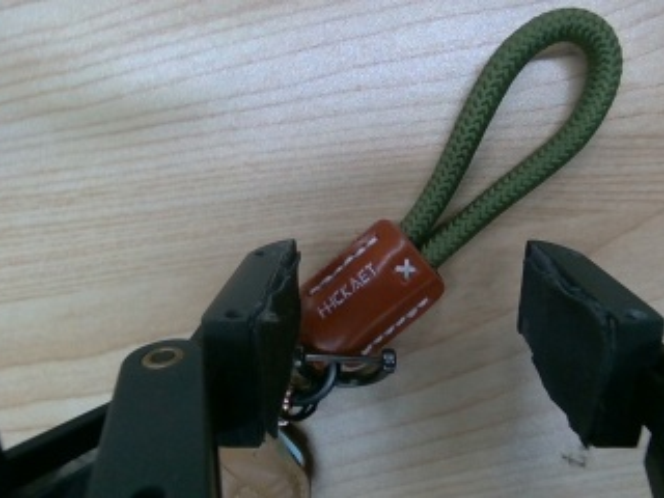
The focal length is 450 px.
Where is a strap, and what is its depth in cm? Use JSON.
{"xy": [567, 25], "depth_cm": 8.4}
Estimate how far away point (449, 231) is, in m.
0.109
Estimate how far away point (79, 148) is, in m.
0.116
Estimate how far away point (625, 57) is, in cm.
10.8
